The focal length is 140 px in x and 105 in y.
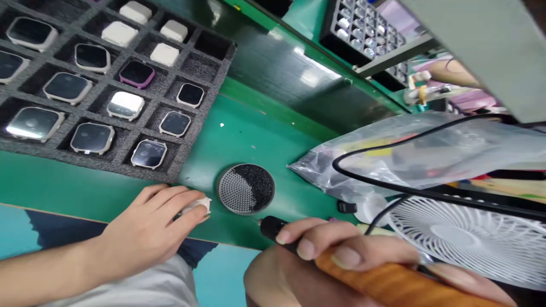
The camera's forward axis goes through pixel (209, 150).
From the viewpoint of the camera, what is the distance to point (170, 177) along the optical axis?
18.3 cm

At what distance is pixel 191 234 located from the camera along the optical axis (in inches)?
9.55

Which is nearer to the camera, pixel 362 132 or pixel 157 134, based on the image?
pixel 157 134

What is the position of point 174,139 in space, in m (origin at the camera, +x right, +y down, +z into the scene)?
(-0.050, -0.021, 0.194)

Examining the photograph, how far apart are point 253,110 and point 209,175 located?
215 mm

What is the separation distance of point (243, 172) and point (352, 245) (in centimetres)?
16.0

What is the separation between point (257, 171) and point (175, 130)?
176 millimetres

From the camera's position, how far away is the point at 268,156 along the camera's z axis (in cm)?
28.7

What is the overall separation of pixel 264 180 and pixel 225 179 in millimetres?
75

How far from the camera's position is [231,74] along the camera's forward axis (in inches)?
12.06

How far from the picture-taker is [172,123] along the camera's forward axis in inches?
7.91

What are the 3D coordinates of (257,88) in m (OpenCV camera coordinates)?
(0.116, -0.197, 0.325)

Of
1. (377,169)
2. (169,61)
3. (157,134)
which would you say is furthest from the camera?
(377,169)

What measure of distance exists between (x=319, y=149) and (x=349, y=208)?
8.13 inches

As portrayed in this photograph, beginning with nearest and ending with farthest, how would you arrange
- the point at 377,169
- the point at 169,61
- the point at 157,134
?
the point at 157,134 < the point at 169,61 < the point at 377,169

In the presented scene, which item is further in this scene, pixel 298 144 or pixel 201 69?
pixel 298 144

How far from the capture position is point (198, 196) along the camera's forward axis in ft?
0.660

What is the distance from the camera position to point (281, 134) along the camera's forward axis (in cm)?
31.4

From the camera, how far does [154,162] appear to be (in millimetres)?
186

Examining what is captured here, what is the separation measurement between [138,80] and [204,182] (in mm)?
237

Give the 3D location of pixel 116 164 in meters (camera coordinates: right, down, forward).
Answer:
(-0.115, 0.023, 0.166)

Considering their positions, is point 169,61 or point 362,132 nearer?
point 169,61

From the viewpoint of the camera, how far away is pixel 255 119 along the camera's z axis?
301 millimetres
